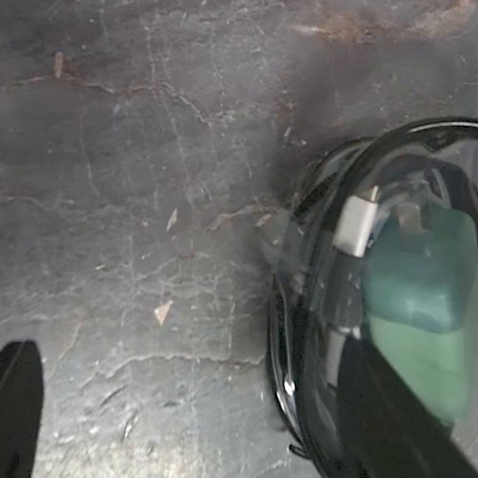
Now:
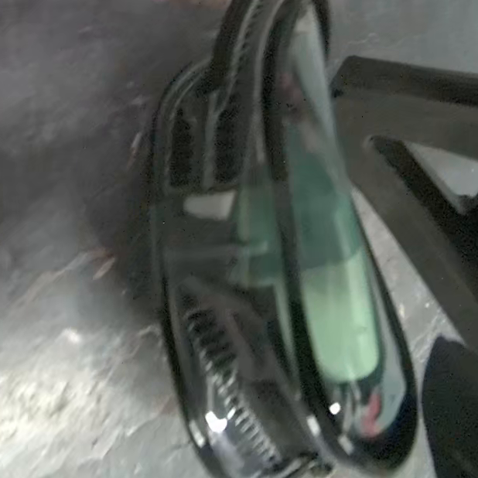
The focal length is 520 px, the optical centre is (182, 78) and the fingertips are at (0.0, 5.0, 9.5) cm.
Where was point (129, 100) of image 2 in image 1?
[284, 102]
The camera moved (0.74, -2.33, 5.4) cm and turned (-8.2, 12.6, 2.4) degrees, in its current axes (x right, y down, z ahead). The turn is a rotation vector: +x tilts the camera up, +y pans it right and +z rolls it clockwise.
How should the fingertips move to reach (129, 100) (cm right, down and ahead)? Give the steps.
Match in image 1: (284, 102)
Lens distortion: small
Corrected for the turn = (284, 102) rotated by (8.2, -12.6, -2.4) degrees = (168, 26)
Parallax in y = 26 - 100 = -74 px
Pixels from centre = 26 - 78 = -52 px
Depth = (focal length * move down - pixels from centre * move ahead) / parallax = (520 * (-2.33) - (-52) * 5.4) / (-74) = (-1211.6 - (-280.8)) / (-74) = -930.8 / (-74) = 12.6 cm
Right of the camera = (x - centre x) * depth / focal length = (129 - 182) * 12.6 / 520 = -1.3 cm
Down from the camera = (y - centre y) * depth / focal length = (100 - 78) * 12.6 / 520 = 0.5 cm
Offset = (right, down, depth) - fingertips = (-1.3, 0.5, 12.6) - (0.0, 5.0, 9.5) = (-1.3, -4.5, 3.1) cm
Would closing now pinch that exact spot? no
